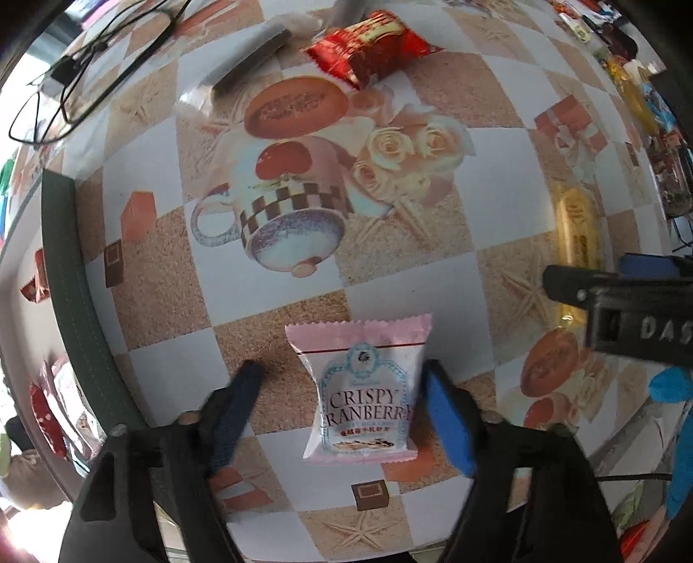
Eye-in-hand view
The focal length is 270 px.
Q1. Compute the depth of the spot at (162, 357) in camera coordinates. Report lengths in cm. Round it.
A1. 11 centimeters

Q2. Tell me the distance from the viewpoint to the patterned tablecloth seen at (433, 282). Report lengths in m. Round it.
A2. 0.10 meters

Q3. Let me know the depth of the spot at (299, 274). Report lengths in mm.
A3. 105 millimeters

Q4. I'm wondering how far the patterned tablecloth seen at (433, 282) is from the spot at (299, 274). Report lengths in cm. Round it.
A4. 5 centimeters

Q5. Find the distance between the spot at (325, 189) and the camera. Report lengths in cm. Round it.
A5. 10 centimeters

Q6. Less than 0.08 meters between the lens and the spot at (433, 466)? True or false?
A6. false

